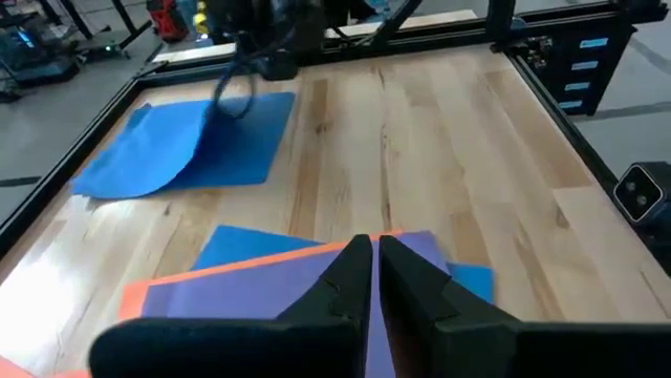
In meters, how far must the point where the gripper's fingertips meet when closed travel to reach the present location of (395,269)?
0.030

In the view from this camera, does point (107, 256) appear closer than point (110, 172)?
Yes

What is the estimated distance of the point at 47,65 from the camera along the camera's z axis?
322.2 cm

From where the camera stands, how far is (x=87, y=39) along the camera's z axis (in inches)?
141.70

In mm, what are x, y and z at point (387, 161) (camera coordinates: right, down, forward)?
(67, -42, 457)

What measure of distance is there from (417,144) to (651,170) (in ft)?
0.807

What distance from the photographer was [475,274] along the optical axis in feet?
1.050

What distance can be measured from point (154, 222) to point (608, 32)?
0.836 meters

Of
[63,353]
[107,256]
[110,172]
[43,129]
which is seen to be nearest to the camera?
[63,353]

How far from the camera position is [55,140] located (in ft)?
8.182

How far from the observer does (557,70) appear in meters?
0.676

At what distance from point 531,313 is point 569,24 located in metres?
0.586

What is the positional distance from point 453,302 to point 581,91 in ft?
2.766

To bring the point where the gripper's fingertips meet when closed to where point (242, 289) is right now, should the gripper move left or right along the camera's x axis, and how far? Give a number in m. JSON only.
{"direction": "left", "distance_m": 0.108}

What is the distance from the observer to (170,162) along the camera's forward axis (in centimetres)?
52.7

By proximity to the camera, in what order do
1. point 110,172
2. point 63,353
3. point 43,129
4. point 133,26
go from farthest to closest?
point 133,26
point 43,129
point 110,172
point 63,353

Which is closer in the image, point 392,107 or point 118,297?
point 118,297

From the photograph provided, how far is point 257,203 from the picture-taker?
1.433 ft

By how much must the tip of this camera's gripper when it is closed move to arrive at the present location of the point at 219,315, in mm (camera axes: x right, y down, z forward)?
(-126, 102, 222)

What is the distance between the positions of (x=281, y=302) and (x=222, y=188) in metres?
0.205

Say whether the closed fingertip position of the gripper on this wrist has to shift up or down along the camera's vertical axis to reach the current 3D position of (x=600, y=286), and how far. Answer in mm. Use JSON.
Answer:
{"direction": "down", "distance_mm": 64}

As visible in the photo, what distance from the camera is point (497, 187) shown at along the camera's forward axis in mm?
396

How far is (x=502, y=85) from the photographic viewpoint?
0.546 metres

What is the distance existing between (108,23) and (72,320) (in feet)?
15.387

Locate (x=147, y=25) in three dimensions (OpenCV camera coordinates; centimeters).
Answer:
(-214.8, -187.7, 379.6)

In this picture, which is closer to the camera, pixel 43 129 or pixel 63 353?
pixel 63 353

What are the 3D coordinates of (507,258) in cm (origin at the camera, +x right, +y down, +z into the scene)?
(16.6, 6.5, 33.0)
